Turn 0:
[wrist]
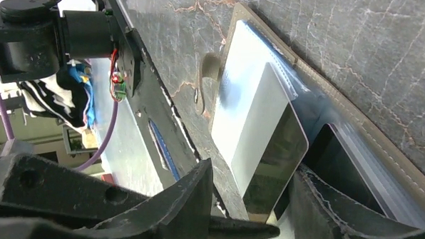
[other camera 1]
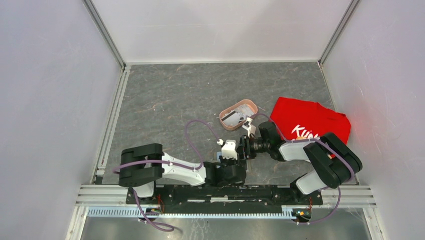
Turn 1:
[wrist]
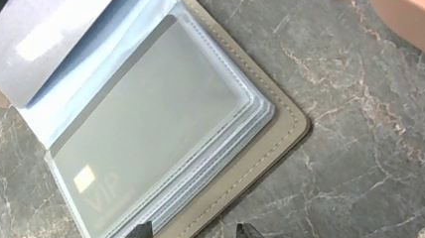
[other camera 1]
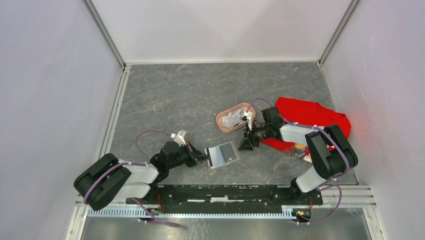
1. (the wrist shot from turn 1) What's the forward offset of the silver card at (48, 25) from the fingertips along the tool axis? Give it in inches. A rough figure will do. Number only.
4
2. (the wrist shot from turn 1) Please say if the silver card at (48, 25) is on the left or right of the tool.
left
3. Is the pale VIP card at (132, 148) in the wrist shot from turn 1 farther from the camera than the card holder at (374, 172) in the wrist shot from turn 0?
Yes.
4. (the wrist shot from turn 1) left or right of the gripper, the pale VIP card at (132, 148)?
left
